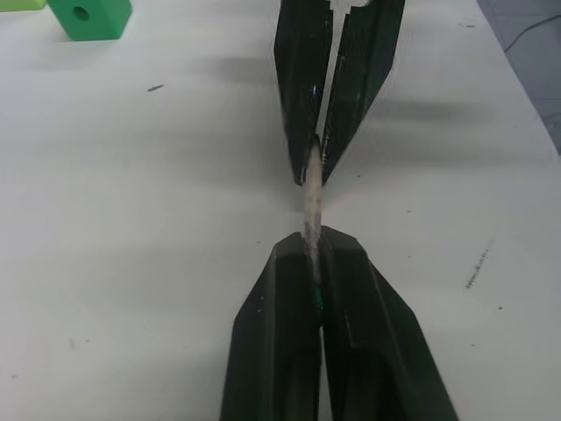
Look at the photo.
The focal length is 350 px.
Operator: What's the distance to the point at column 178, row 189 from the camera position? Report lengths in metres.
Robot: 0.131m
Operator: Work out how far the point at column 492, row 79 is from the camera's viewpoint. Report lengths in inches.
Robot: 6.0in
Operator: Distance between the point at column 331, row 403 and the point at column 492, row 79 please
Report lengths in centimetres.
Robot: 15.4cm
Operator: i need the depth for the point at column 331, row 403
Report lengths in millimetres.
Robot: 72mm
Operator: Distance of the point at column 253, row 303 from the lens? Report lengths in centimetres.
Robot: 7.0cm
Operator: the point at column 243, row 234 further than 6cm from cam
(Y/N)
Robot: Y
